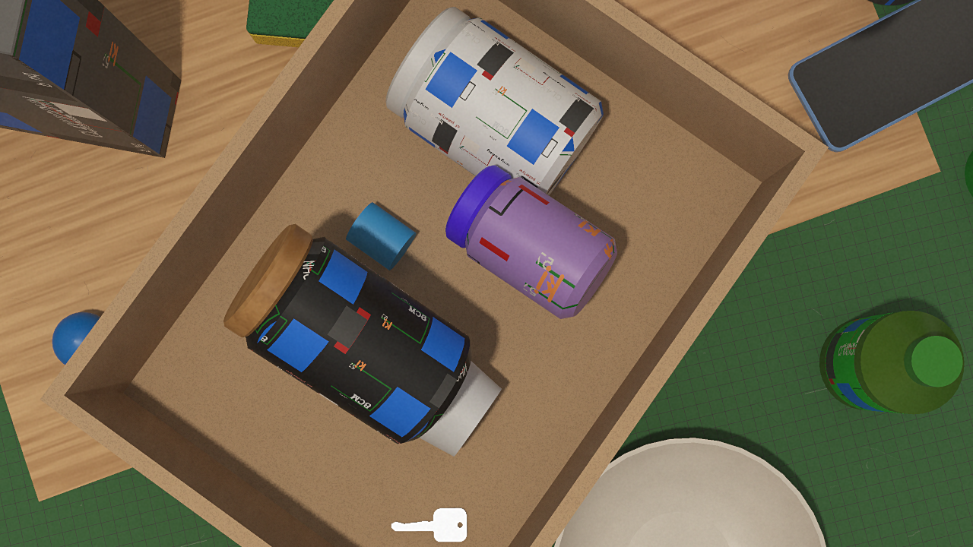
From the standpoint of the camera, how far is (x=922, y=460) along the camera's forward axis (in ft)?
2.75

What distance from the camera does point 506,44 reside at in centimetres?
78.6

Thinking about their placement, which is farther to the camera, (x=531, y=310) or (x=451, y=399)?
(x=531, y=310)

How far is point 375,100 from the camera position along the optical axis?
0.86 meters

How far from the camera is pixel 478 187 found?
2.438 feet

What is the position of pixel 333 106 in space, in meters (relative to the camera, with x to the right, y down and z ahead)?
(-0.109, -0.119, 0.856)

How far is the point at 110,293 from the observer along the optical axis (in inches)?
33.41

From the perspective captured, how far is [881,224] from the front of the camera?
85.1 cm

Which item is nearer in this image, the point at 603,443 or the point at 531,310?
the point at 603,443

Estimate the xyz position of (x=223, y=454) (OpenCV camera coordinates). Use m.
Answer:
(-0.183, 0.126, 0.836)

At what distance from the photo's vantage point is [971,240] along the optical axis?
0.85 meters

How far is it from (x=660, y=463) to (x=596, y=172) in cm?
20.8

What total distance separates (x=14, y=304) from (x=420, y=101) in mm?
326

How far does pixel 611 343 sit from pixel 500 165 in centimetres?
15.5

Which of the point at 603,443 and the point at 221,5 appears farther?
the point at 221,5

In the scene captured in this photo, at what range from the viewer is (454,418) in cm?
77.0

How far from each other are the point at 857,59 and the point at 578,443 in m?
0.34
